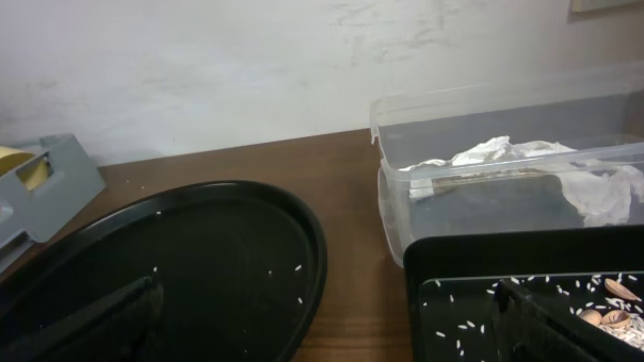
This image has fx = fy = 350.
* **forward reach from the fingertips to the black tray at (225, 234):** 10.5in
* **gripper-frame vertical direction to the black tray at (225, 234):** down
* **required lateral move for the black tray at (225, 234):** left
